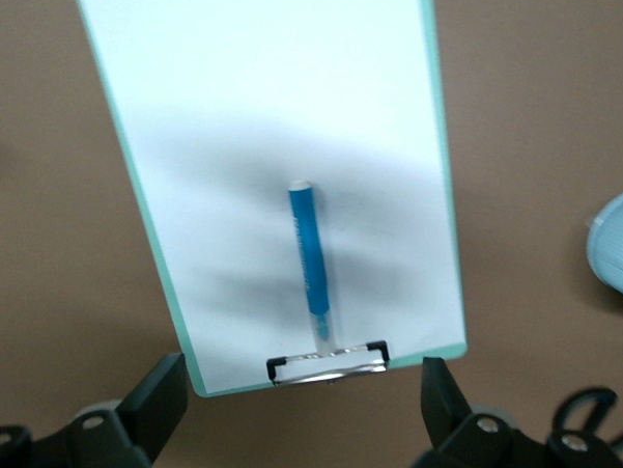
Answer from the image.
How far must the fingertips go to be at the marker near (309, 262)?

12.6 cm.

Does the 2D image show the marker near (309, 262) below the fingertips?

No.

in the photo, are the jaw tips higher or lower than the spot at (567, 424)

Higher.

